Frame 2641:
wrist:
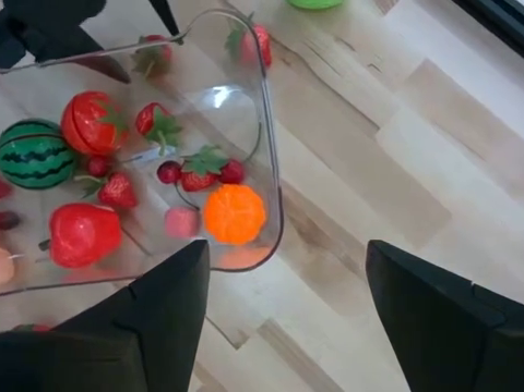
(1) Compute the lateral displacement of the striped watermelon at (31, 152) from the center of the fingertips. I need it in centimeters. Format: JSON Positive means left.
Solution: {"left_cm": 20.1}
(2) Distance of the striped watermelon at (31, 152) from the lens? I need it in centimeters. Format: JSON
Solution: {"value_cm": 28.8}
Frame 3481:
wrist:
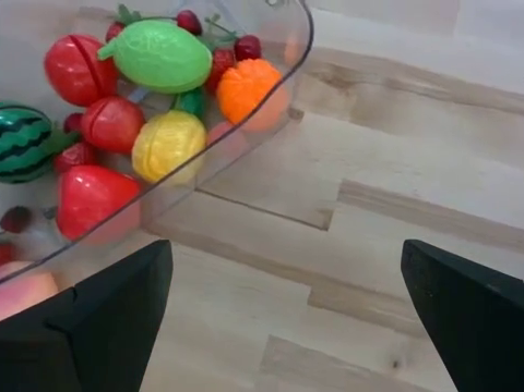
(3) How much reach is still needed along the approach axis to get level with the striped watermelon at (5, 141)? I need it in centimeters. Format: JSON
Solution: {"value_cm": 14.9}
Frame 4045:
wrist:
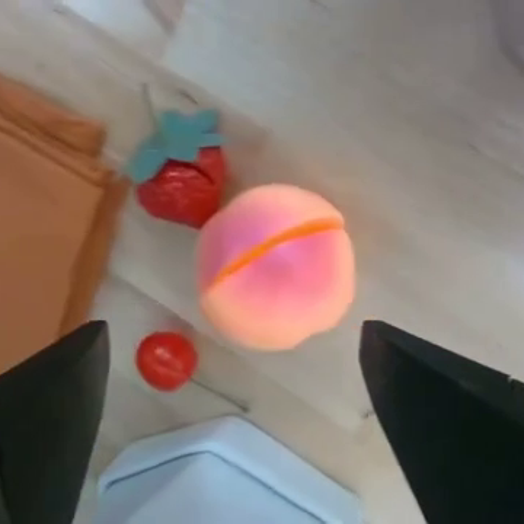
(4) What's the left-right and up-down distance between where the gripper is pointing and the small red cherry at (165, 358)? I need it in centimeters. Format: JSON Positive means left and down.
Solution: {"left_cm": 2.7, "down_cm": 5.0}
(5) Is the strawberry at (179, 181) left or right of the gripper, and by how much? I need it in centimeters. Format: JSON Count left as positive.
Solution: {"left_cm": 1.8}
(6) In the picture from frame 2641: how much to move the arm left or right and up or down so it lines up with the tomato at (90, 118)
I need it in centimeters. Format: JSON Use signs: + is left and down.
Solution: {"left_cm": 15.3, "down_cm": -1.3}
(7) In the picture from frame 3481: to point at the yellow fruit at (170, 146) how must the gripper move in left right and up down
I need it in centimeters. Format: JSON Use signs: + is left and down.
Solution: {"left_cm": 7.7, "down_cm": 0.0}
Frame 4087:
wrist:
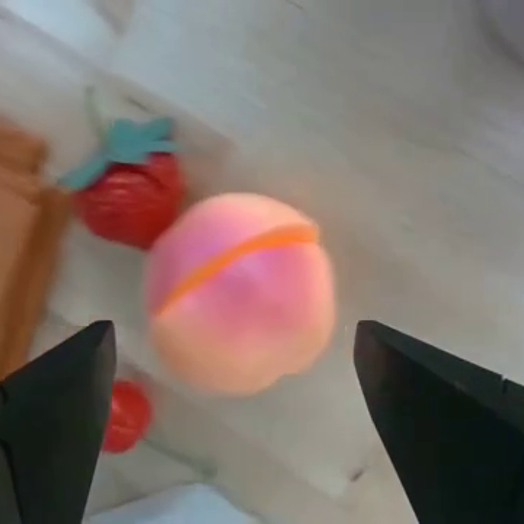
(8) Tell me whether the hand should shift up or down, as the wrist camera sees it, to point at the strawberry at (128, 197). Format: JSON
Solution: {"value": "up"}
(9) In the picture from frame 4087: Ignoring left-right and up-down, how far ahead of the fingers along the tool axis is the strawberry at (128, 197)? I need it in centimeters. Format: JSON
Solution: {"value_cm": 3.1}
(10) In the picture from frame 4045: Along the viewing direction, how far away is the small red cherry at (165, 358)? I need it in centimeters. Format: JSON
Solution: {"value_cm": 19.4}
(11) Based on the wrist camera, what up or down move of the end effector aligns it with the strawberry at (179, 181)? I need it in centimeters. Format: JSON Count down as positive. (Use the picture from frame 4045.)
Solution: {"down_cm": -2.6}
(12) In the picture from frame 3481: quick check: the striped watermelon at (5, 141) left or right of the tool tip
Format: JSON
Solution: {"value": "left"}
